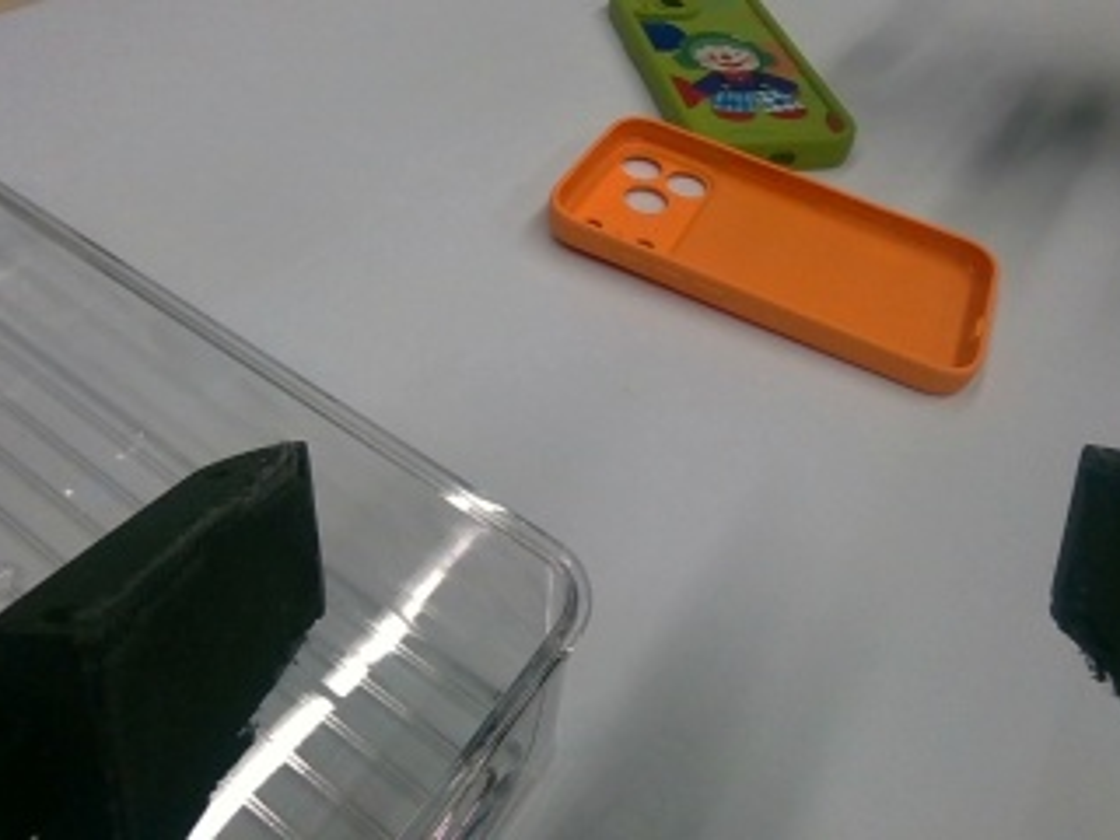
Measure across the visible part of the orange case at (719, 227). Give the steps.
Physical span ≈ 15.5 cm
Opposite edges: (569, 169), (990, 333)
Span in the image = sqrt((990 - 569)^2 + (333 - 169)^2) = 452 px
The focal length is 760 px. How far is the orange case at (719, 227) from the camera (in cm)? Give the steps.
Depth = focal length * physical span / span in the image = 760 * 15.5 / 452 = 26.1 cm
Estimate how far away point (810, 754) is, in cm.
16.5
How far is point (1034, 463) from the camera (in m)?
0.22
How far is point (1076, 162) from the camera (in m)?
0.34
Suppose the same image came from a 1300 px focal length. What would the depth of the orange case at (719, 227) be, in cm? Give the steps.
Depth = focal length * physical span / span in the image = 1300 * 15.5 / 452 = 44.6 cm
